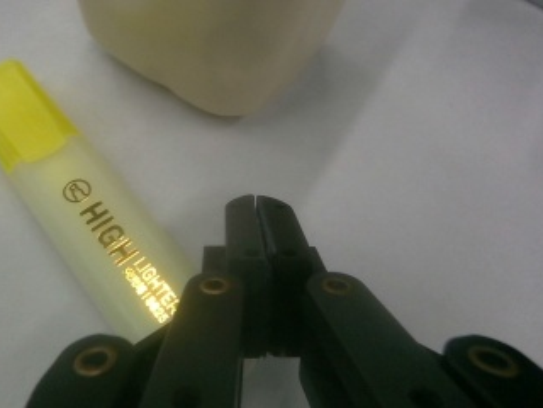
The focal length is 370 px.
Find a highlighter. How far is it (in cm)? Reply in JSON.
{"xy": [129, 266], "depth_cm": 9.8}
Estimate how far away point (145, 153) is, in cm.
12.6
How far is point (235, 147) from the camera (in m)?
0.133
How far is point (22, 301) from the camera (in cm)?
9.9
